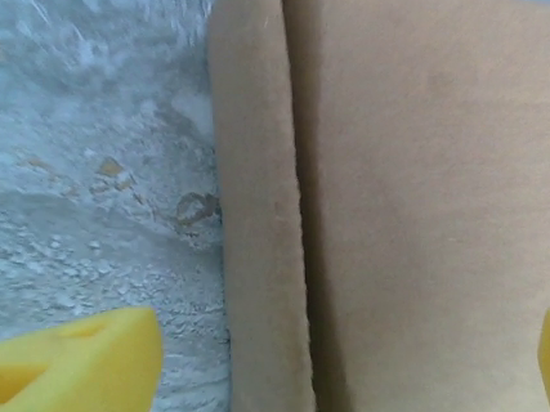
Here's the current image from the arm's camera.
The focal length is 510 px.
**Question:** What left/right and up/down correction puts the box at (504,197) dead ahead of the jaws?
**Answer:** Roughly 1.5 inches to the right and 0.3 inches up.

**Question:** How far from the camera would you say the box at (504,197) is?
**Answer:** Roughly 4.9 inches.

